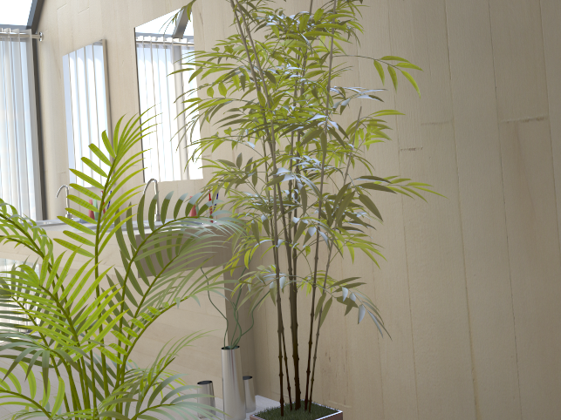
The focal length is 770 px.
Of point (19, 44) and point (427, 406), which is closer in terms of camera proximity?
point (427, 406)

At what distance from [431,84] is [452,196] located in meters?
0.38

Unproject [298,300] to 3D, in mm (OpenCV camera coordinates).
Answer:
(78, 370, 3236)

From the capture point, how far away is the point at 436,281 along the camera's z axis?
258cm

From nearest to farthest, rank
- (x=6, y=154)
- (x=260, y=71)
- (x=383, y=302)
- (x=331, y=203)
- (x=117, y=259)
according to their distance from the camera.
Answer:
1. (x=260, y=71)
2. (x=331, y=203)
3. (x=383, y=302)
4. (x=117, y=259)
5. (x=6, y=154)

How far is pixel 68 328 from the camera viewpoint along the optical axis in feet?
6.50

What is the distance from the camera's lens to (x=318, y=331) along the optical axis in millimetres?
2324

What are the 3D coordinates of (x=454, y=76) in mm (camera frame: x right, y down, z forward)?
(559, -430, 2431)

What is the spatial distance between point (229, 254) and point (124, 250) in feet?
4.89

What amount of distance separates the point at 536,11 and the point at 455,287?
920 millimetres

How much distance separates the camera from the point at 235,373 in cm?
320

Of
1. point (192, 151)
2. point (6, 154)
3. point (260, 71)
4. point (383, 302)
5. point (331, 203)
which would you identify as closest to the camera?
point (260, 71)

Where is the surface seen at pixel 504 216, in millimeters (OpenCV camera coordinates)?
(684, 21, 2323)

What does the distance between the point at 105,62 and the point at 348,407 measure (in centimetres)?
261

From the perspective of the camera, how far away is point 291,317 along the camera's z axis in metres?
2.40

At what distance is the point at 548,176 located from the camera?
218 centimetres

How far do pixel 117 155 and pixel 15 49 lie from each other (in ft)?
13.3

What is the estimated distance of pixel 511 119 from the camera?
7.43ft

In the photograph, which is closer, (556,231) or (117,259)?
(556,231)

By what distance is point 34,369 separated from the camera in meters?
4.45

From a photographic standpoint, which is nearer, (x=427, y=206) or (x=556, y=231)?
(x=556, y=231)

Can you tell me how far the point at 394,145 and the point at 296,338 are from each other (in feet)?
2.56

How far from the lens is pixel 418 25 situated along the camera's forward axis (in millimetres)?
2538
